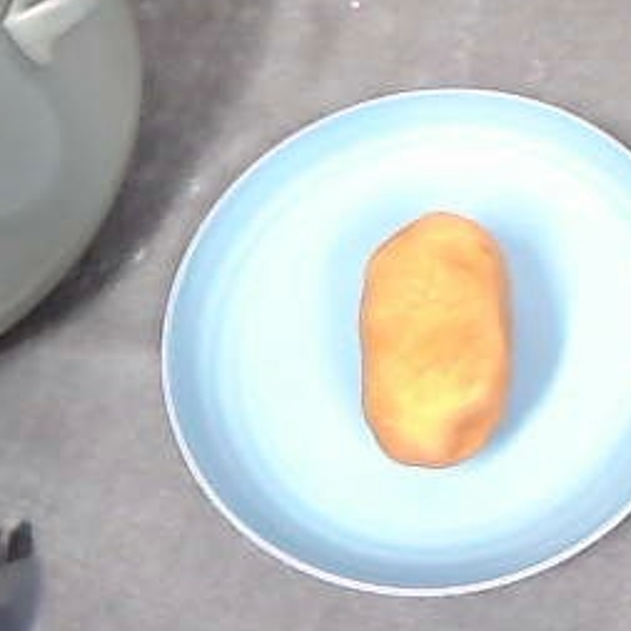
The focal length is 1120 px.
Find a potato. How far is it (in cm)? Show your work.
Pixel: (432, 320)
Edges: (435, 213), (435, 465)
Size in the image = 465 − 213 = 252 px
Actual size ≈ 8.8 cm
Depth = focal length × actual size / size in the image = 1120 × 8.8 / 252 = 39.1 cm
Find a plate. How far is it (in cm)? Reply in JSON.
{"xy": [604, 263], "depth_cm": 42.4}
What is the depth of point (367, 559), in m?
0.388
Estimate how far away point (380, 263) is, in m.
0.388
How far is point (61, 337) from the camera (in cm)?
45.3
